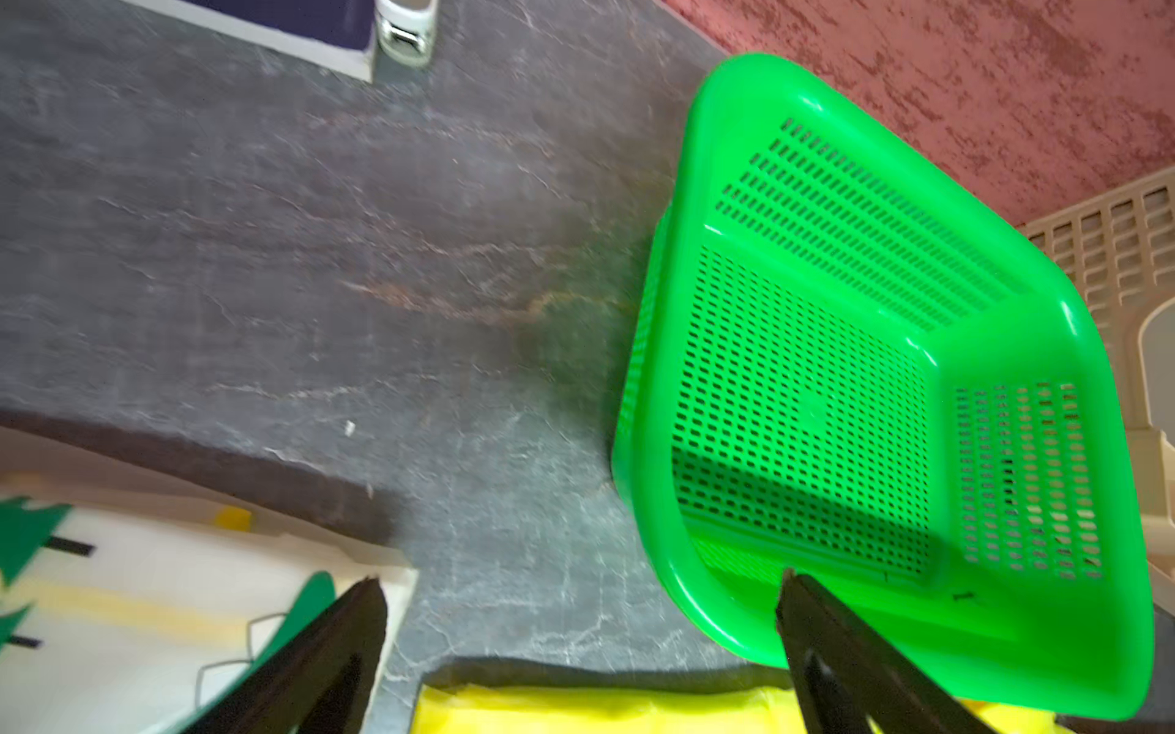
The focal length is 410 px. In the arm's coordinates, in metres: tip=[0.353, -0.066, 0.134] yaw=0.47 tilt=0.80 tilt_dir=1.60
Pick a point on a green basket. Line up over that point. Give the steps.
Green basket: at (871, 426)
Going straight down, the gripper lands at: (482, 530)
Offset right in the picture ≈ 0.300 m
Offset up in the picture ≈ 0.060 m
Picture right, in the arm's axes = (cos(yaw), sin(yaw)) = (cos(0.47), sin(0.47)) = (0.892, 0.453)
Picture up, in the arm's axes = (-sin(yaw), cos(yaw)) = (-0.453, 0.892)
Move = offset right × picture right + offset up × picture up = 0.300 × (0.892, 0.453) + 0.060 × (-0.453, 0.892) = (0.240, 0.189) m
New position = tip + move = (0.353, -0.066) + (0.240, 0.189) = (0.593, 0.123) m
Distance to move = √(0.240² + 0.189²) = 0.305 m
Lined up before moving (within 0.02 m)? 0.305 ≥ 0.02, so no
